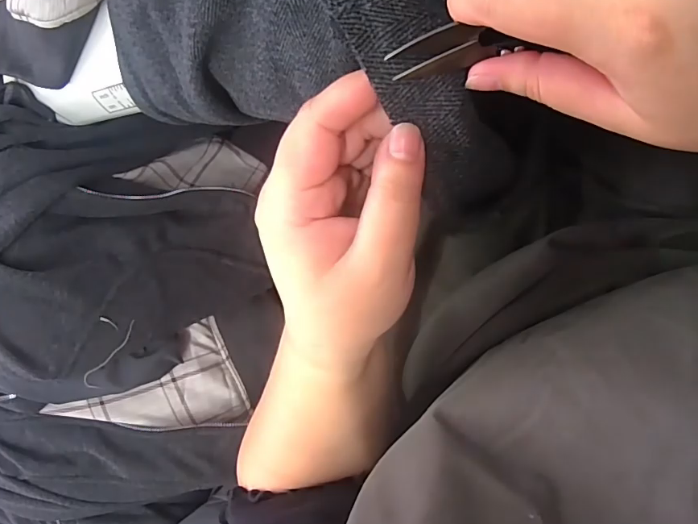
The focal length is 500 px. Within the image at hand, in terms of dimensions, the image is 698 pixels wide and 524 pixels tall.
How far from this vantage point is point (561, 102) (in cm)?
15.0

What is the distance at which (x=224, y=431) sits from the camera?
38.2 cm

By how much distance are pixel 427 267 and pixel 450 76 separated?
0.853 feet

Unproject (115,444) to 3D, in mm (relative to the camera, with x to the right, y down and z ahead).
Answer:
(-198, 144, 360)

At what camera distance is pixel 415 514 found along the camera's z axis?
0.534 feet

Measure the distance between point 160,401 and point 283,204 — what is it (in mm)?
278

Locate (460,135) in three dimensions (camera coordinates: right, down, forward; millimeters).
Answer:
(40, -47, 176)

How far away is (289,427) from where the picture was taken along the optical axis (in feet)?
0.882

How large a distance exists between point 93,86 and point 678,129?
1.259ft

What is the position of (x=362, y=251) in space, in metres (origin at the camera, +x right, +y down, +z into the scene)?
(0.005, -0.004, 0.180)

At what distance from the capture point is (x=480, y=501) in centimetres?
16.1

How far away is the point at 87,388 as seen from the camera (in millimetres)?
339

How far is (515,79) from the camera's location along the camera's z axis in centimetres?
15.3

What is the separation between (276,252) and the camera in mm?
188

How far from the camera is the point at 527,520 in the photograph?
15.3cm
